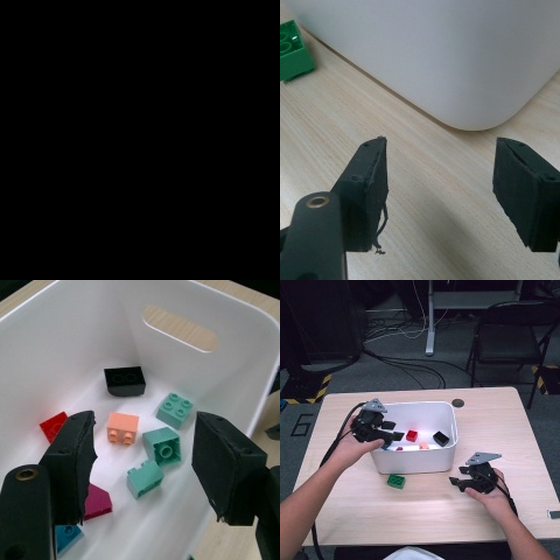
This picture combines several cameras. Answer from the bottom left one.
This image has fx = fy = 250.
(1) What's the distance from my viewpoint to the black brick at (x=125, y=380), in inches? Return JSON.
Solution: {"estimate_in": 12.2}
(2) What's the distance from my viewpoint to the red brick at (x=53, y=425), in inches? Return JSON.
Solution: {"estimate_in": 11.0}
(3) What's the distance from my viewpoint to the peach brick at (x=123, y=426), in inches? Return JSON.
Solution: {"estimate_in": 10.5}
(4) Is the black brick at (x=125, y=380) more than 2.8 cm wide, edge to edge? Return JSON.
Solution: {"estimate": true}
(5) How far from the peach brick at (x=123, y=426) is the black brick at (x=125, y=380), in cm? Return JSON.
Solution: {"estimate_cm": 7.0}
